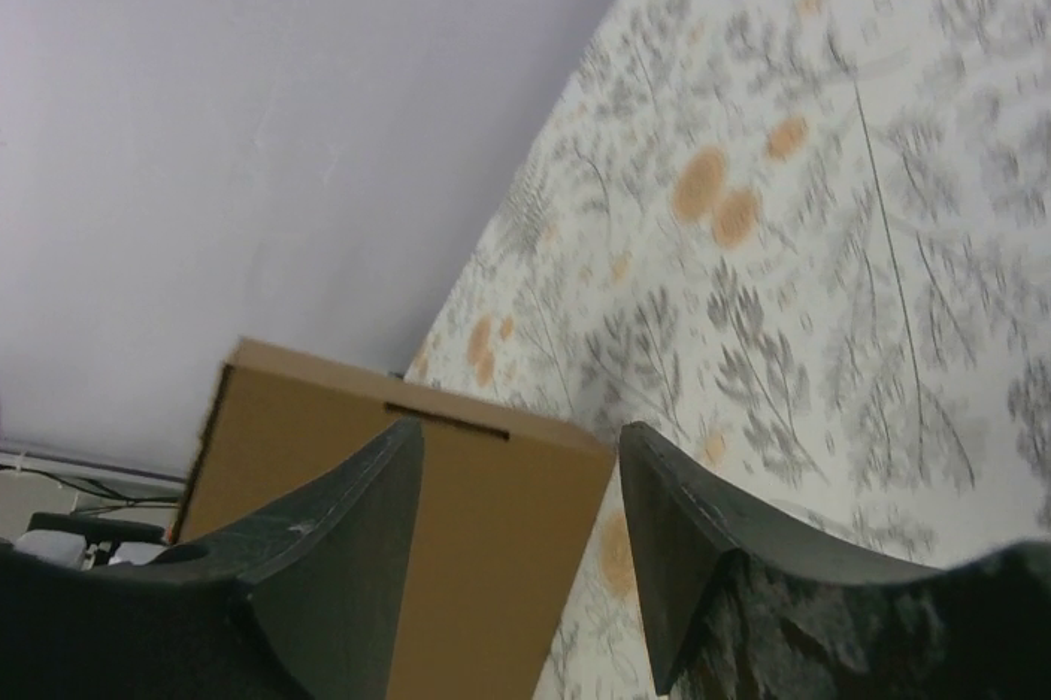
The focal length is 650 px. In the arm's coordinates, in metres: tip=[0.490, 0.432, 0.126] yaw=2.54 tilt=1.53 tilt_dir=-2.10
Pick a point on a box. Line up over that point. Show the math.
Box: pixel (515, 476)
Going straight down, the gripper lands at: (860, 518)
Error right in the image ≈ -0.126 m
Error up in the image ≈ 0.051 m
Image right, in the arm's axes = (cos(yaw), sin(yaw)) = (cos(2.54), sin(2.54)) = (-0.824, 0.566)
Image up, in the arm's axes = (-sin(yaw), cos(yaw)) = (-0.566, -0.824)
Move = error right × image right + error up × image up = -0.126 × (-0.824, 0.566) + 0.051 × (-0.566, -0.824) = (0.075, -0.113) m
Goal = tip + move = (0.490, 0.432) + (0.075, -0.113) = (0.565, 0.319) m
Length of the move = √(0.075² + (-0.113)²) = 0.136 m
Lined up before the move (within 0.02 m)? 0.136 ≥ 0.02, so no
